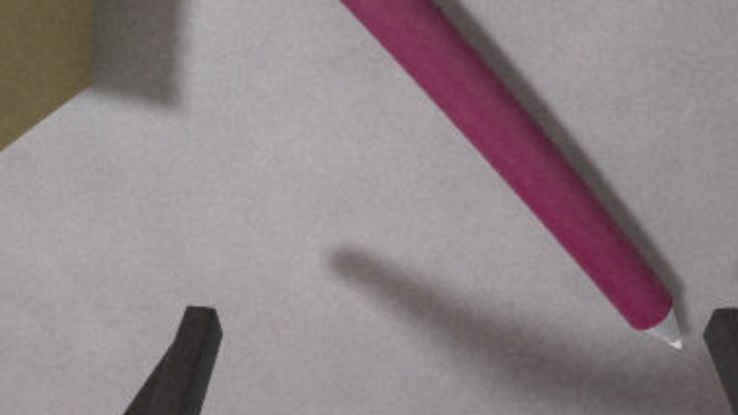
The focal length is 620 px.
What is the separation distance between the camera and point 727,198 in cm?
10.7

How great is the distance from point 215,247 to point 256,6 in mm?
51

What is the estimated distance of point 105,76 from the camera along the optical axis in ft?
0.355

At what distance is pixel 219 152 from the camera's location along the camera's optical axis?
0.113 metres

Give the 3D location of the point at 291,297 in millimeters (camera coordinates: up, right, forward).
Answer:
(-19, -16, 129)

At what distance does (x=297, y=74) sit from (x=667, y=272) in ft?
0.273

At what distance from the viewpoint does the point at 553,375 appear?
0.439 feet

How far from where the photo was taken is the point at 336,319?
13.1cm

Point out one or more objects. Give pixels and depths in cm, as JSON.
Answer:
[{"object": "pen", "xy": [432, 57], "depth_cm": 8.9}]

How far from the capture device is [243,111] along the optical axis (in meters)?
0.109

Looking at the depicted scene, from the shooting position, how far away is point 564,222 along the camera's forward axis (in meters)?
0.101

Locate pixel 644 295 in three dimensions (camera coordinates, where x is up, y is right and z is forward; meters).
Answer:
(-0.017, 0.051, 0.107)

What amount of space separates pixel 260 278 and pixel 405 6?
0.218ft

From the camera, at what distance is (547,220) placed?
10.2 cm
